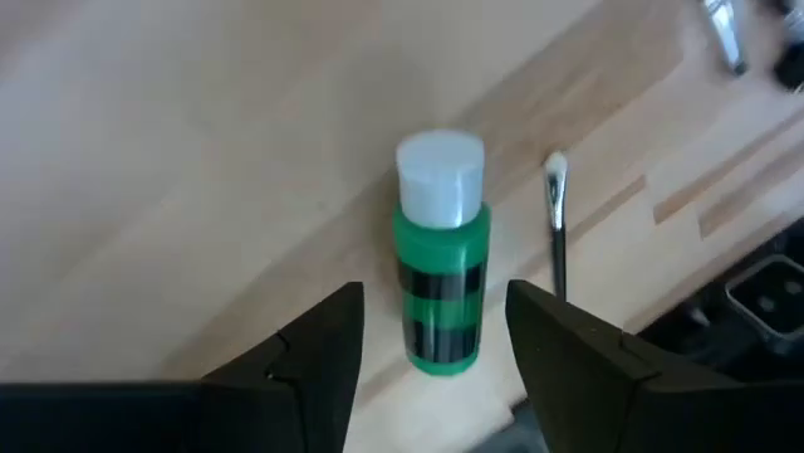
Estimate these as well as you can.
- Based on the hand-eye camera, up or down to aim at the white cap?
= up
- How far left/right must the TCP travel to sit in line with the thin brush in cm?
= right by 6.0
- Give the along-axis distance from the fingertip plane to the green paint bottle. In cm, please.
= 1.9
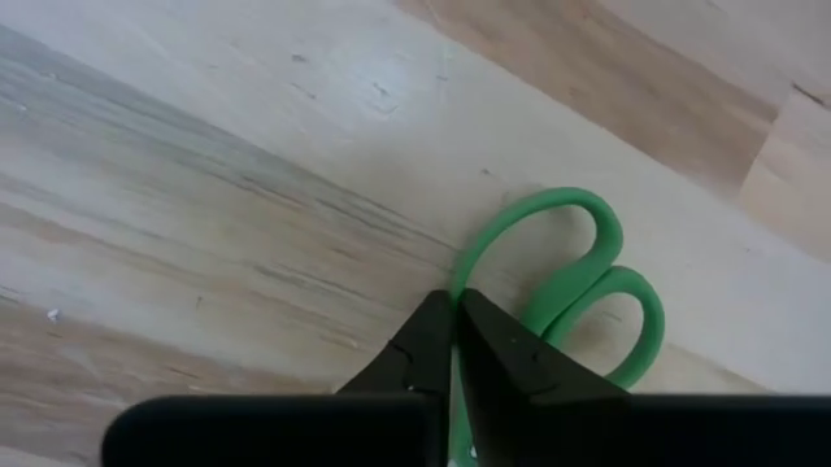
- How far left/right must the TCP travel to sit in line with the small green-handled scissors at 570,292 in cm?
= right by 2.9
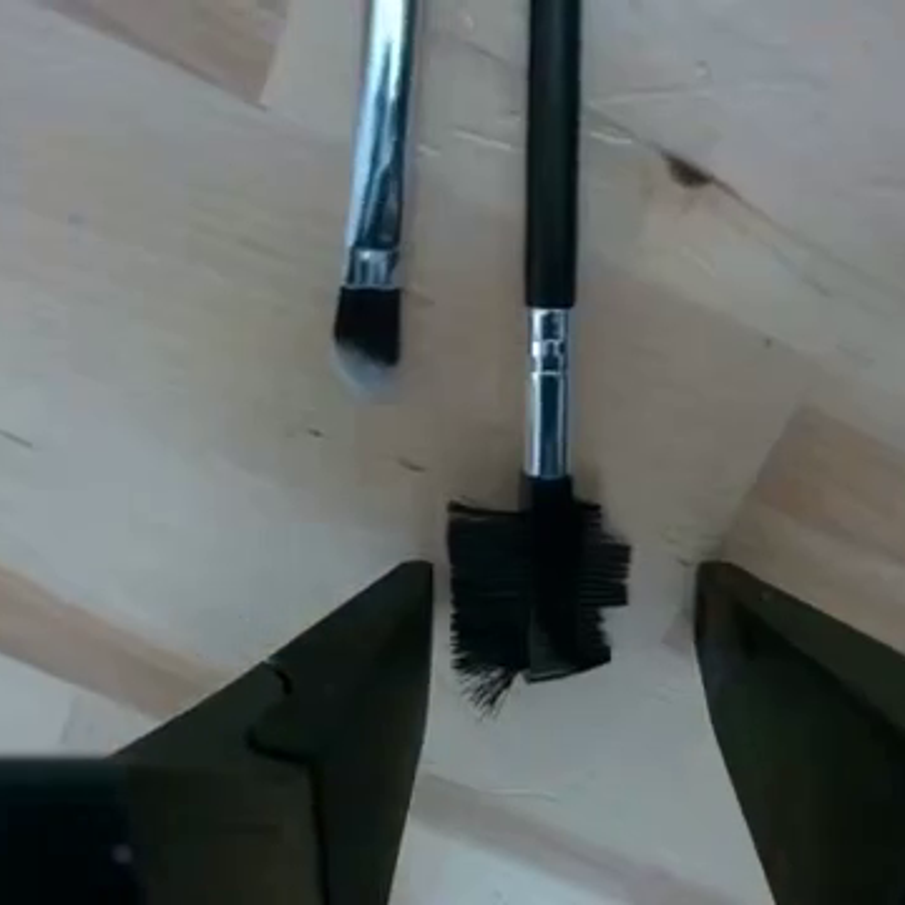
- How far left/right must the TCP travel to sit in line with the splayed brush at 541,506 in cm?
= left by 0.5
